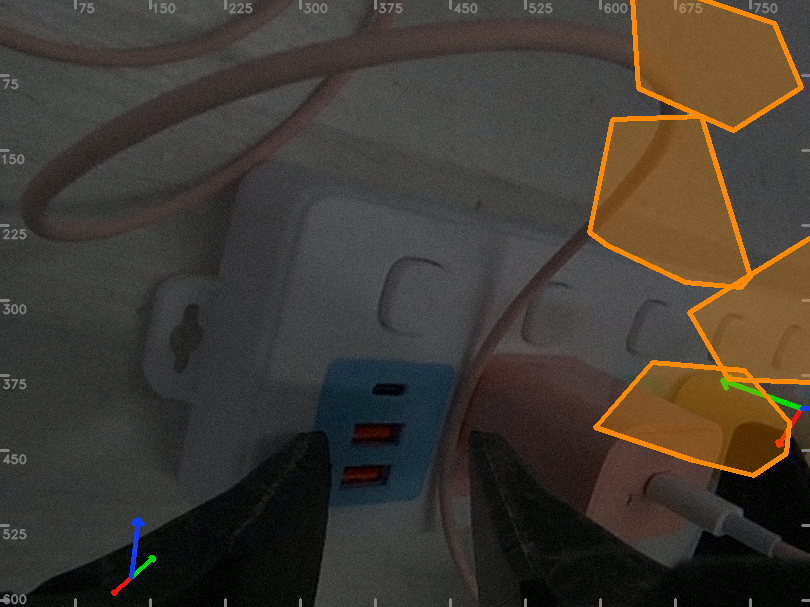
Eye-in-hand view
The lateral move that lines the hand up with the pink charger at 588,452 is 3.8 cm to the right.
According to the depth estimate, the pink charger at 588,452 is 14.5 cm from the camera.
